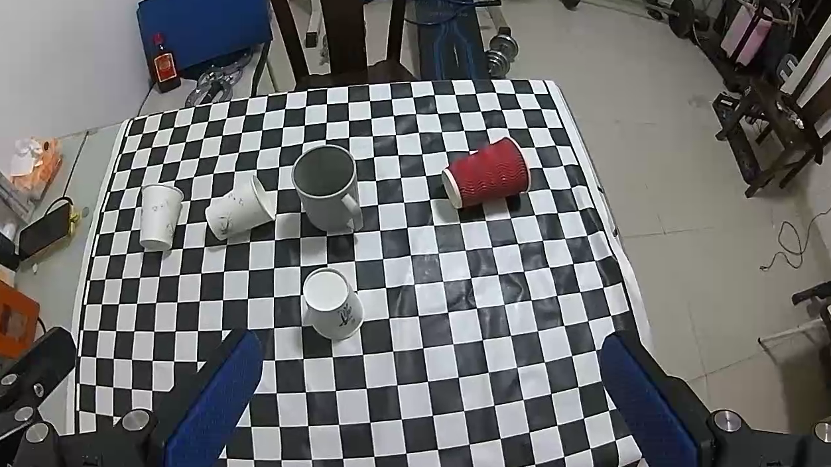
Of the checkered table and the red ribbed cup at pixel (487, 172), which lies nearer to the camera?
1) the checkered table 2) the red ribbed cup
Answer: 1
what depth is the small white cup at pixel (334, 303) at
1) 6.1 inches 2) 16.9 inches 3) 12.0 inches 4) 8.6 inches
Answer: 2
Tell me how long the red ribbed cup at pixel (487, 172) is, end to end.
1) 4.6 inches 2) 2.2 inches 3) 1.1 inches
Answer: 1
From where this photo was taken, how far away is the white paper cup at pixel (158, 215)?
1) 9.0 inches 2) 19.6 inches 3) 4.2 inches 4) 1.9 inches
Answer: 2
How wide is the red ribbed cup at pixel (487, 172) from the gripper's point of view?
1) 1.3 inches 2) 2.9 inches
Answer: 2
